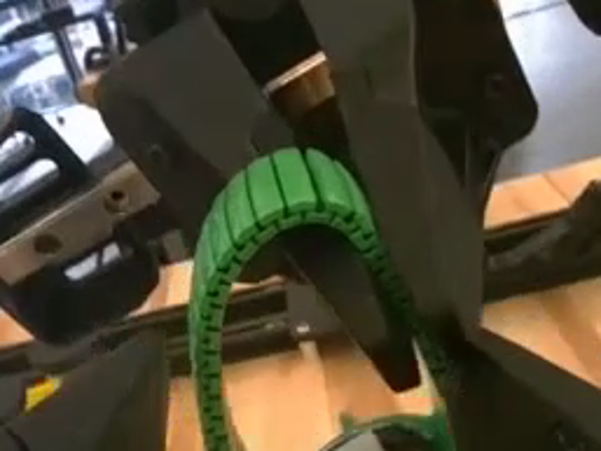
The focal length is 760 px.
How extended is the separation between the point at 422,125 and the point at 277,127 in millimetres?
27

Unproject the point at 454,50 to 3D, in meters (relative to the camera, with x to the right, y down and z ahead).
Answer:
(0.028, -0.032, 0.139)

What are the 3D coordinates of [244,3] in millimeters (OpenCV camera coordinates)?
(-11, -44, 149)

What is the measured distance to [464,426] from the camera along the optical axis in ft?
0.328

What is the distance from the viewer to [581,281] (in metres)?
0.540

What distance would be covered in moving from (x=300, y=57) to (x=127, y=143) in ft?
0.129

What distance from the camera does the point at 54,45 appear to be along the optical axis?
4268 mm

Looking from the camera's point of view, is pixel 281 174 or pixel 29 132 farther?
pixel 29 132

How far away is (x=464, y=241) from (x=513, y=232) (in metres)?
0.494

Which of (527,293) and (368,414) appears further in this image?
(527,293)

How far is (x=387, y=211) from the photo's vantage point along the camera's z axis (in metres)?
0.107

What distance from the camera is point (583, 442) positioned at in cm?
7.3

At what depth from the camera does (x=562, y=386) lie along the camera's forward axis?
0.283ft

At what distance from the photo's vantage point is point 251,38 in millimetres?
151

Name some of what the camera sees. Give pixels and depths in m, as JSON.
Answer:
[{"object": "stubby cylinder", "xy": [316, 412], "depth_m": 0.483}]

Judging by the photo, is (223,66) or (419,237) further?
(223,66)

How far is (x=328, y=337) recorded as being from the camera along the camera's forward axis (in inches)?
21.20

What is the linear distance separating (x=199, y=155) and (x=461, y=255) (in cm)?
4.9
